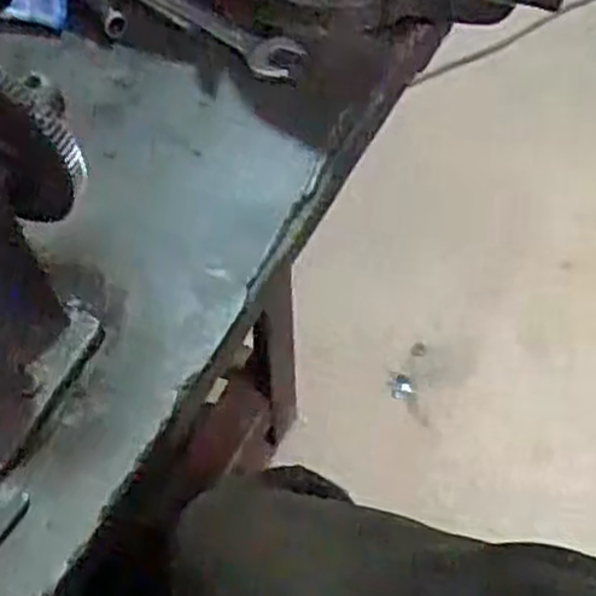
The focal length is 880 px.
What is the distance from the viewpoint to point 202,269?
44.2 cm

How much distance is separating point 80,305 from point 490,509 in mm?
726

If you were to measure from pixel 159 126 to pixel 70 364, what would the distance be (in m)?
0.170

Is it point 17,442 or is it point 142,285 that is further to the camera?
point 142,285

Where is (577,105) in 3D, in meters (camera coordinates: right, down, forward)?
(0.392, -0.270, 1.246)

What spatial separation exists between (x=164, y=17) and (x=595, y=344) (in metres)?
0.792

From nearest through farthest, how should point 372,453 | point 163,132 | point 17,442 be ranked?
point 17,442 < point 163,132 < point 372,453

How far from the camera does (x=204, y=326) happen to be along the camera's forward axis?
0.419 meters

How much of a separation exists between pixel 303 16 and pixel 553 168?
818 mm

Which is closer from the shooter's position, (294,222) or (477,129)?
(294,222)

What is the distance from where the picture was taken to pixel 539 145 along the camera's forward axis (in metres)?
1.260

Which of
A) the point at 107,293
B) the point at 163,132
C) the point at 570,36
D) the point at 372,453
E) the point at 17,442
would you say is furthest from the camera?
the point at 570,36

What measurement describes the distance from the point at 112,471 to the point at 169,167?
0.605 ft

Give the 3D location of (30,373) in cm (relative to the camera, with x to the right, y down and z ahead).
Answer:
(-11.8, 3.3, 38.3)

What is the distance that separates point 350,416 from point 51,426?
2.204ft

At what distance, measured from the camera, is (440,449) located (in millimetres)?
1033

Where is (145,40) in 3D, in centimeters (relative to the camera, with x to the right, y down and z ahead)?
(-9.5, -16.0, 54.3)

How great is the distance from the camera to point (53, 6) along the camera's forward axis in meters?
0.539

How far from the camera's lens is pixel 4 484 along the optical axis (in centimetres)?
36.2

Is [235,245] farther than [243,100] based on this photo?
No

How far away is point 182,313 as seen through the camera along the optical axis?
0.425 m

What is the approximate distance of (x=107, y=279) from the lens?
43.1cm

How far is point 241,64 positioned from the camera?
0.520 m
